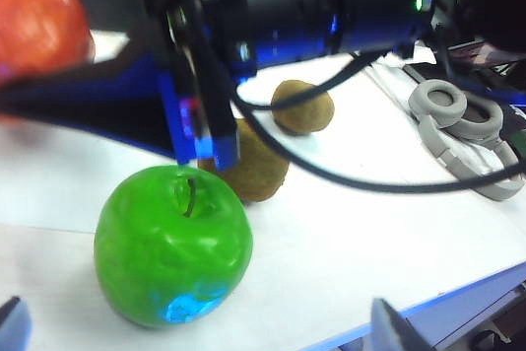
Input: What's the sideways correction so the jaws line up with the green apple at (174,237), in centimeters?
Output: 2.2 centimeters left, approximately.
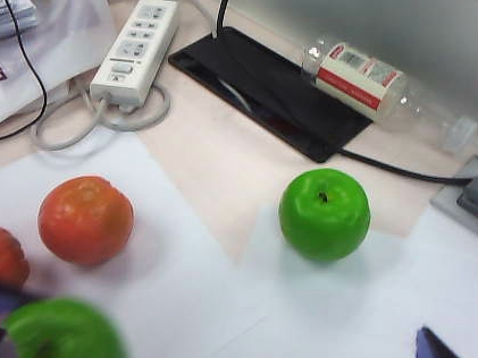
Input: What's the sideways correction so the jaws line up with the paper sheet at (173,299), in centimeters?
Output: 7.4 centimeters left, approximately.
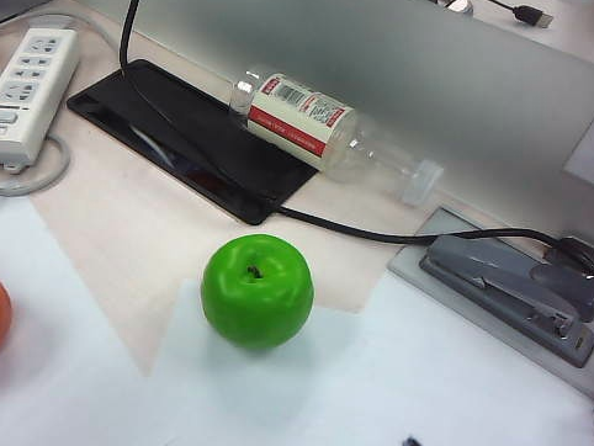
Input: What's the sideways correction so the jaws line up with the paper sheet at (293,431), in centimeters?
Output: 4.6 centimeters right, approximately.
